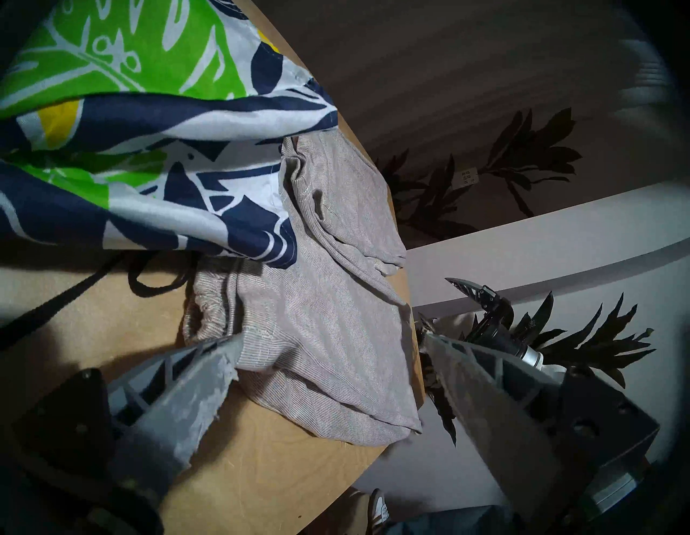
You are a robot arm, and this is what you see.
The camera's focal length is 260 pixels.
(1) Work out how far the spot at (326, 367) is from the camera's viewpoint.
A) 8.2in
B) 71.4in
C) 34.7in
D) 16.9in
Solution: A)
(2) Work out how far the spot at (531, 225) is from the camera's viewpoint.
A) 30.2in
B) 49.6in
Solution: A)
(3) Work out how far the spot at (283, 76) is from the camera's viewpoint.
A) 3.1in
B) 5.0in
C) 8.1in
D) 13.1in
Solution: B)
